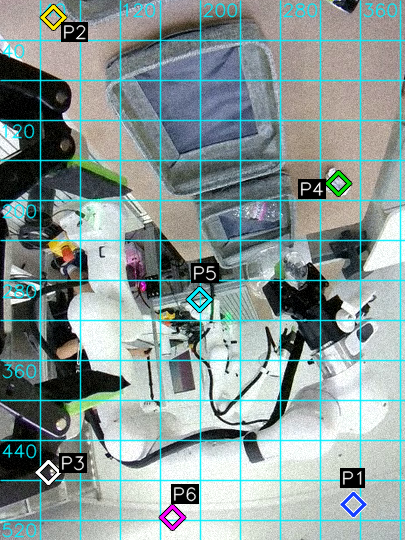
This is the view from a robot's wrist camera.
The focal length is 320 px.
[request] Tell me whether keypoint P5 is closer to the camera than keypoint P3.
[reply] No
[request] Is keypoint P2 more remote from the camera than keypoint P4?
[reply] No
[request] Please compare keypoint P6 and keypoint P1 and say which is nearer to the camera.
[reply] keypoint P1
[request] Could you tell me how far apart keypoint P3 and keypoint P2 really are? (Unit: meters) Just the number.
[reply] 0.47
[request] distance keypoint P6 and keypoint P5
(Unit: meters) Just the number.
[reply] 2.05
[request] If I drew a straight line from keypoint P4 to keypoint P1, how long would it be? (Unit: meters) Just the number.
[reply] 2.48
